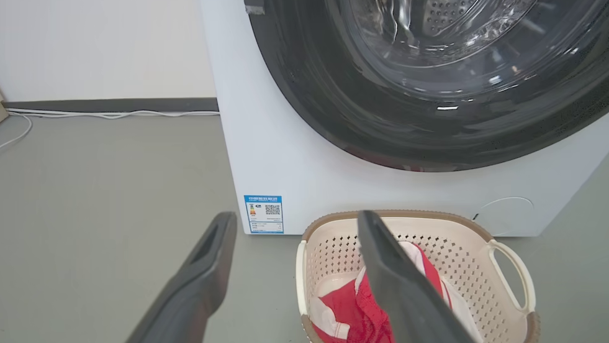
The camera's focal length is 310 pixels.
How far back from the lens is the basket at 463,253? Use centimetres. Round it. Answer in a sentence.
Seen from the camera, the basket at 463,253 lies at a depth of 50 cm.
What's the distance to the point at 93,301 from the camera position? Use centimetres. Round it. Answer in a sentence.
The distance from the camera to the point at 93,301 is 54 cm.
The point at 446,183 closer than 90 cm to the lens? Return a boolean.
True
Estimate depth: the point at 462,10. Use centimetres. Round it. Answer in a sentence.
The range from the camera to the point at 462,10 is 39 cm.
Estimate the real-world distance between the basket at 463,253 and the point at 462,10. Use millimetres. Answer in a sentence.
The straight-line distance between the basket at 463,253 and the point at 462,10 is 368 mm.
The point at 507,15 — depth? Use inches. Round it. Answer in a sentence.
Along the camera's viewing axis, the point at 507,15 is 15 in out.
